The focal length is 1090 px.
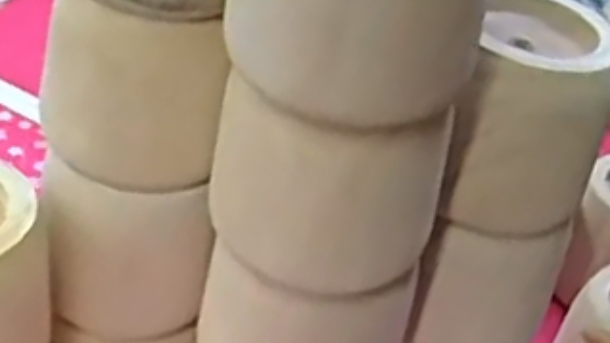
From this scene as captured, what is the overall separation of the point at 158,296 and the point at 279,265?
14.7cm

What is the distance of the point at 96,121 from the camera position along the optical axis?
0.686 meters

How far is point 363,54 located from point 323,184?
0.287 ft

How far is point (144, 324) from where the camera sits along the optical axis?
0.775m

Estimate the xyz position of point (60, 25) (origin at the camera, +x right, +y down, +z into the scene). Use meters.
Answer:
(-0.149, -0.089, 0.658)

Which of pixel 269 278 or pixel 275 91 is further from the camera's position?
pixel 269 278

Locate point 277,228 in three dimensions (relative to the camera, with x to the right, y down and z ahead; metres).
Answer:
(-0.016, 0.032, 0.625)

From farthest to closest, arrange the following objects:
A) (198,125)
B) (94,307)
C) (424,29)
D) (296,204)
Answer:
(94,307), (198,125), (296,204), (424,29)

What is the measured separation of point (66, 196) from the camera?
72.0 centimetres

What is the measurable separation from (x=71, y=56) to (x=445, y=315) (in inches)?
12.79

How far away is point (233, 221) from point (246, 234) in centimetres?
1.2

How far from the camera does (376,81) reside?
0.543 m

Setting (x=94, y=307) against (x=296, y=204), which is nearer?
(x=296, y=204)

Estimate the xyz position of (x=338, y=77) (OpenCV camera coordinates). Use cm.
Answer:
(1.7, -4.7, 54.0)

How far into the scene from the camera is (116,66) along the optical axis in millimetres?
657

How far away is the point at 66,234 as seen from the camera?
2.415ft

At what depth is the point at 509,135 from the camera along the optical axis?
678mm

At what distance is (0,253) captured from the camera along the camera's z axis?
0.637m

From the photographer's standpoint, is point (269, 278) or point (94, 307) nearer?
point (269, 278)

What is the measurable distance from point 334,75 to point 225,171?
0.402ft

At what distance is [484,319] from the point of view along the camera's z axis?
0.793 m

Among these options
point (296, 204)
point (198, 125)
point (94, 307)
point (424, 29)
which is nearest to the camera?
point (424, 29)

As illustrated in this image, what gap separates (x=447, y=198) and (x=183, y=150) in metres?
0.179
